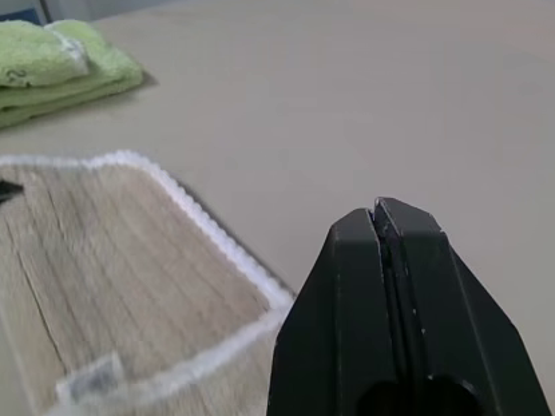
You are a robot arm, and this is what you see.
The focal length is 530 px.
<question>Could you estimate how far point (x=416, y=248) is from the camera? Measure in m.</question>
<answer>0.073</answer>
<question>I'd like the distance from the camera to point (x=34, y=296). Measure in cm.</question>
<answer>25.9</answer>
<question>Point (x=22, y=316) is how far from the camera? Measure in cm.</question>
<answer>24.9</answer>
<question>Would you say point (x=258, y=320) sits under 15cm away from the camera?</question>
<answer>No.</answer>
